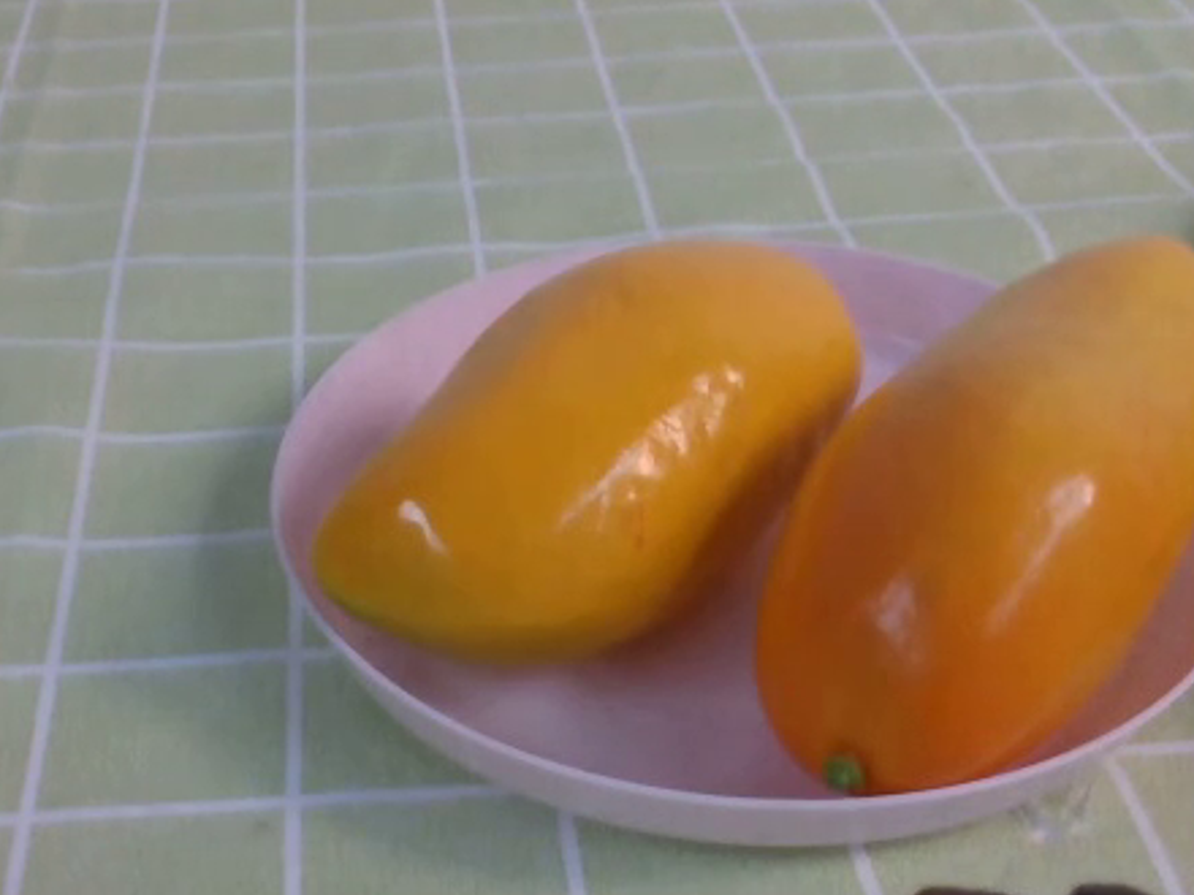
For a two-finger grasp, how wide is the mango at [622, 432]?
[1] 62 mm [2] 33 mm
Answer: 1
